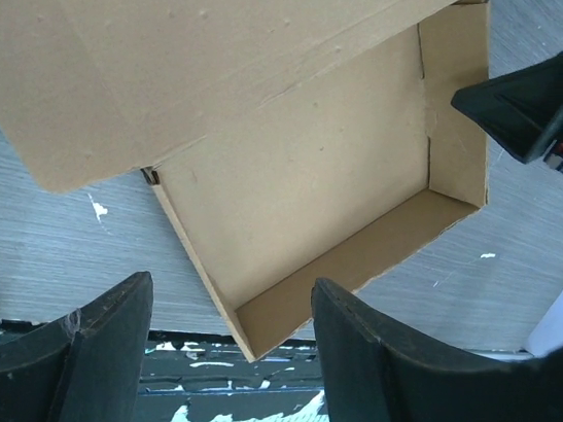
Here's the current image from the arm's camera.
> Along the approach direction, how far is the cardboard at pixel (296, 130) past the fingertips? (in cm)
18.6 centimeters
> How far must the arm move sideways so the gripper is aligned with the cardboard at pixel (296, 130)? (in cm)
right: 5.2 centimeters
